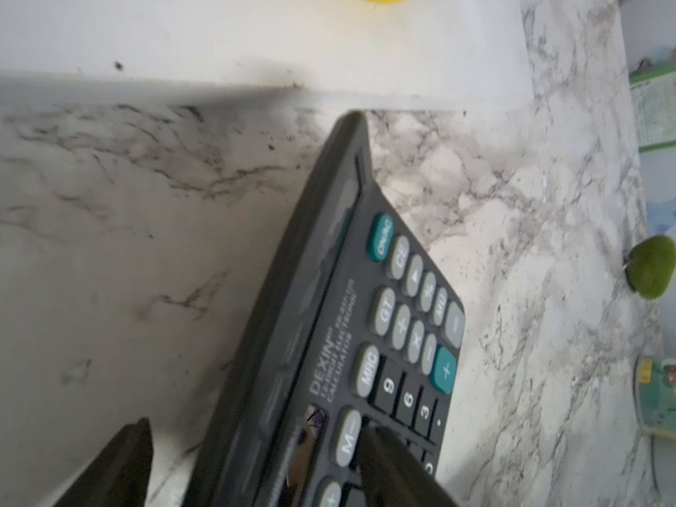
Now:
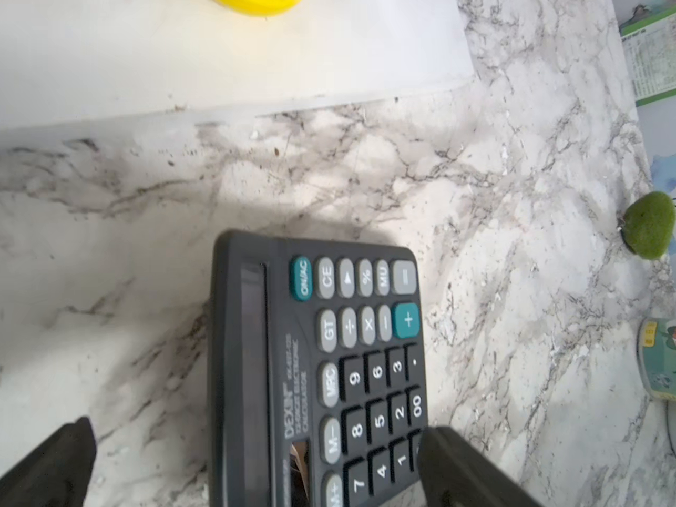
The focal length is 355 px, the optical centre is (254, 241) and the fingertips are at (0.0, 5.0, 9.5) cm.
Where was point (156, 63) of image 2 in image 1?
[278, 32]
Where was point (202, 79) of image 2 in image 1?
[317, 58]
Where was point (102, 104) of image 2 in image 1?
[225, 68]
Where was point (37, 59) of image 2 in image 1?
[166, 5]
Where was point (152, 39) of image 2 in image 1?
[275, 5]
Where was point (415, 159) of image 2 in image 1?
[477, 176]
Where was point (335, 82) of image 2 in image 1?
[427, 85]
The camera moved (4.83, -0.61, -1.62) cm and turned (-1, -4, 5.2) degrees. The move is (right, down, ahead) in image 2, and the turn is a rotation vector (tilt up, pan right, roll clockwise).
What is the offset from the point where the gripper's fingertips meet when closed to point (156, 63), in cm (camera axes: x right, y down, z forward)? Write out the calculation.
Match in image 1: (278, 32)
Lens distortion: small
Without the rotation = (278, 32) rotated by (1, 4, -5.2) degrees = (284, 20)
Disparity in x = 284 − 156 = 128 px
Pixels from centre = 284 − 254 = 30 px
Depth = (focal length × move right − pixels from centre × move ahead) / disparity = (355 × 4.83 − 30 × (-1.62)) / 128 = (1714.65 − (-48.6)) / 128 = 1763.25 / 128 = 13.8 cm
Right of the camera ≈ -3.8 cm
Down from the camera ≈ -6.5 cm
Offset = (right, down, depth) − fingertips = (-3.8, -6.5, 13.8) − (0.0, 5.0, 9.5) = (-3.8, -11.5, 4.3) cm
Would the fingertips close on that exact spot? no
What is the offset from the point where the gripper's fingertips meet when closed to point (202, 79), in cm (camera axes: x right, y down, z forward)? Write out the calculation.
Match in image 1: (317, 58)
Lens distortion: small
Without the rotation = (317, 58) rotated by (1, 4, -5.2) degrees = (326, 41)
Disparity in x = 326 − 202 = 124 px
Pixels from centre = 326 − 254 = 72 px
Depth = (focal length × move right − pixels from centre × move ahead) / disparity = (355 × 4.83 − 72 × (-1.62)) / 124 = (1714.65 − (-116.64)) / 124 = 1831.29 / 124 = 14.8 cm
Right of the camera ≈ -2.2 cm
Down from the camera ≈ -6.3 cm
Offset = (right, down, depth) − fingertips = (-2.2, -6.3, 14.8) − (0.0, 5.0, 9.5) = (-2.2, -11.3, 5.3) cm
Would the fingertips close on that exact spot? no
